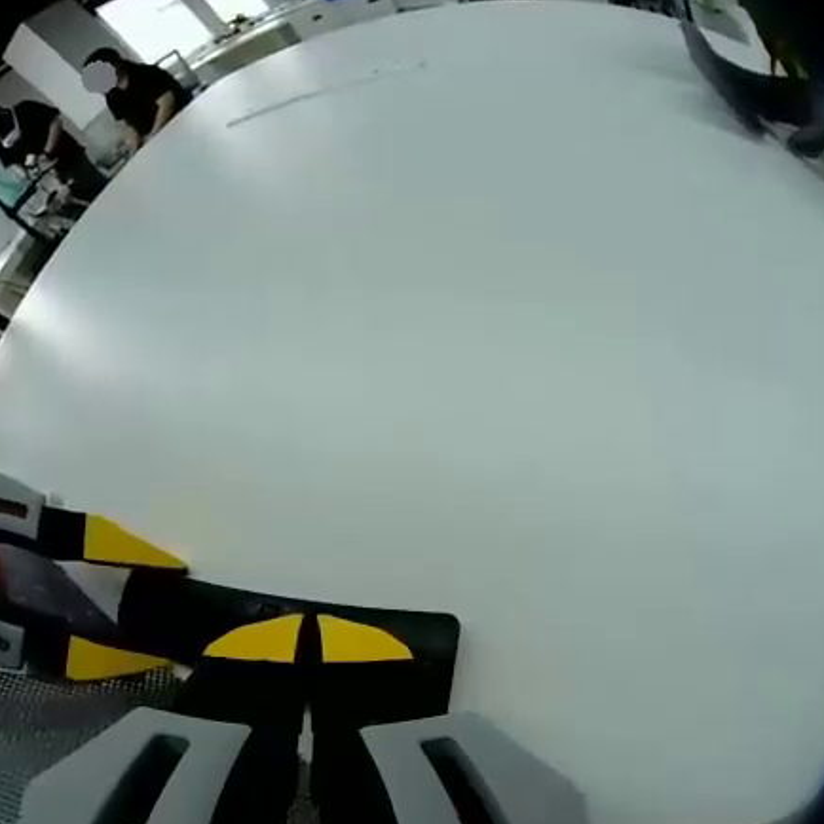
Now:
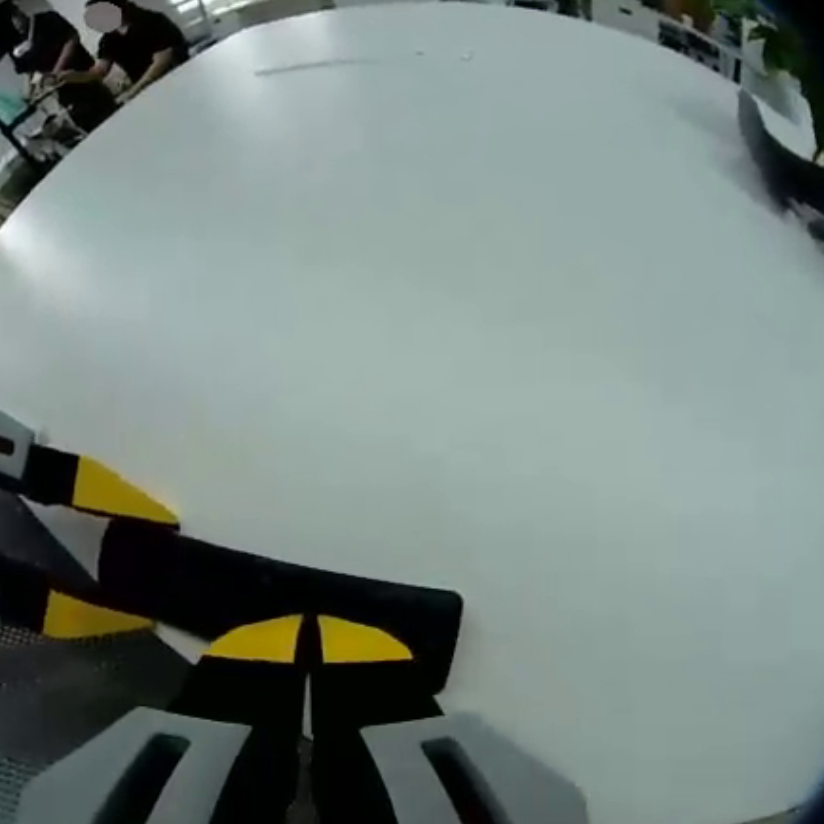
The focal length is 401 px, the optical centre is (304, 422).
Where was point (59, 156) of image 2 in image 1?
[66, 230]
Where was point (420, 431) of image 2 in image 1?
[406, 453]
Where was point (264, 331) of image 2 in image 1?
[253, 375]
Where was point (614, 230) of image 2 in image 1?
[589, 205]
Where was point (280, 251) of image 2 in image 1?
[263, 295]
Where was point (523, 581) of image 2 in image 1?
[528, 596]
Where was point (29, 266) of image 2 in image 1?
[46, 338]
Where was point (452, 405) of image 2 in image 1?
[437, 421]
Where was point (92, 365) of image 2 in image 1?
[106, 428]
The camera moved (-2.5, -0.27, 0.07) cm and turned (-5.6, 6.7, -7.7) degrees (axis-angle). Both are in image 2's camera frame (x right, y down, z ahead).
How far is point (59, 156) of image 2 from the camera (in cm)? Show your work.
In image 1: (66, 230)
Lens distortion: too large to triangulate
Depth by eye ≈ 143.4 cm
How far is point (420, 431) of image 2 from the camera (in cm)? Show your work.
In image 1: (406, 453)
Lens distortion: small
With the camera's turn undone = (406, 453) rotated by (5.6, -6.7, 7.7) degrees = (355, 424)
Disparity in x = 355 − 420 = -65 px
Pixels from centre = 355 − 304 = 51 px
Depth = (focal length × move right − pixels from centre × move ahead) / disparity = (401 × (-2.5) − 51 × 0.07) / (-65) = (-1002.5 − 3.57) / (-65) = -1006.07 / (-65) = 15.5 cm
